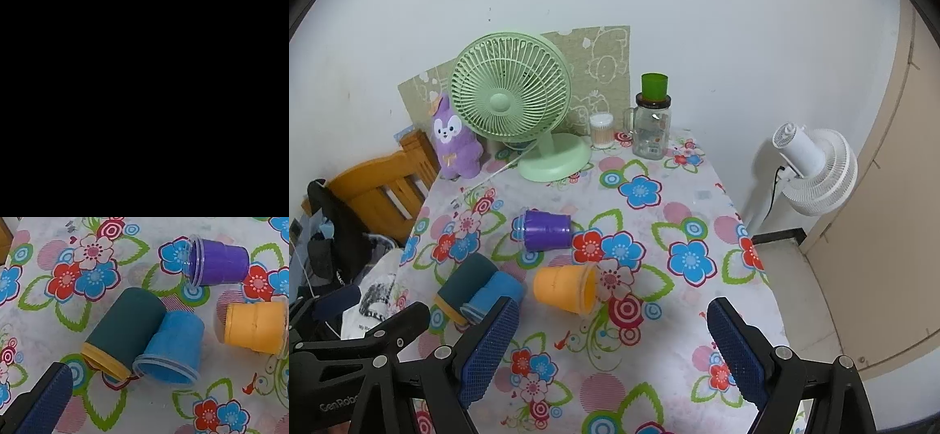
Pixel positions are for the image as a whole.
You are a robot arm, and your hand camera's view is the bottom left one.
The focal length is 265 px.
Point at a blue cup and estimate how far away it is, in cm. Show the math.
Location: (174, 349)
Edge pixels: (149, 343), (202, 351)
Span in pixels = √((202 - 149)² + (351 - 343)²) = 54 px
Physical span ≈ 6.1 cm
Distance from the camera = focal length × physical span / span in pixels = 265 × 6.1 / 54 = 29.9 cm
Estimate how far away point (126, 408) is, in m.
0.299
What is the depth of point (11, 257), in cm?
41.9
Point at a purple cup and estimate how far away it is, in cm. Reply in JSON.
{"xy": [219, 263], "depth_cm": 34.6}
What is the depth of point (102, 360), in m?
0.275
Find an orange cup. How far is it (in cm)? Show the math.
Location: (256, 327)
Edge pixels: (255, 352), (258, 302)
Span in pixels = √((258 - 255)² + (352 - 302)²) = 50 px
Physical span ≈ 6.1 cm
Distance from the camera = focal length × physical span / span in pixels = 265 × 6.1 / 50 = 32.3 cm
